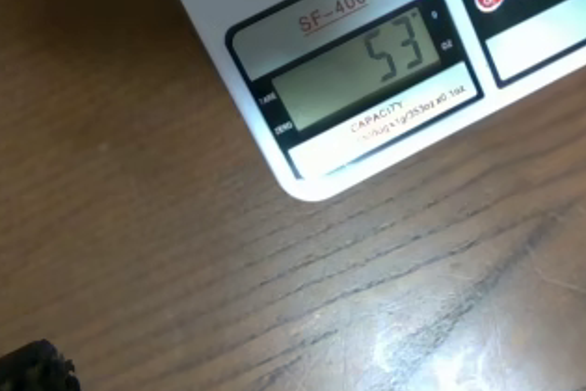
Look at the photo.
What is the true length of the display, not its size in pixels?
50mm
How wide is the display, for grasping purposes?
18mm
